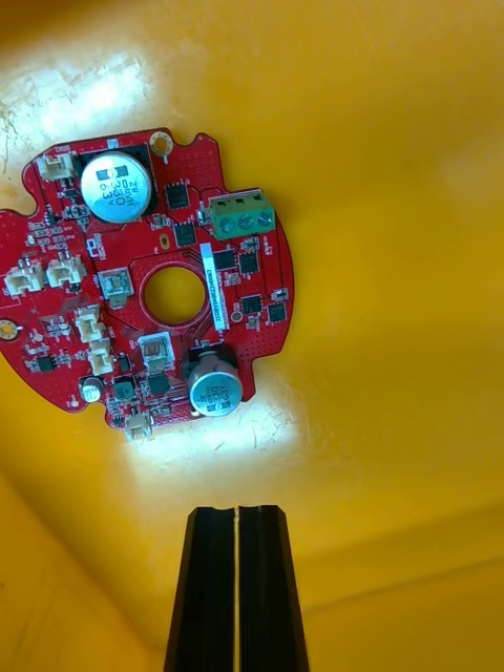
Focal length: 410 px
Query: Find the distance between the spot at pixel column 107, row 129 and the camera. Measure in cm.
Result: 11 cm
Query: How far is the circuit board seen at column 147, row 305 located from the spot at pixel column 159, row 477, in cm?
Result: 8 cm
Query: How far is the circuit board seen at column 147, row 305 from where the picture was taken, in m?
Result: 0.13 m
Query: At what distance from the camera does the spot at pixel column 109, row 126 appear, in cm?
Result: 11 cm
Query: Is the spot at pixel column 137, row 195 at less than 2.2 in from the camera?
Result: No
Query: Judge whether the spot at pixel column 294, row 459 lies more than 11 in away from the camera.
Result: No
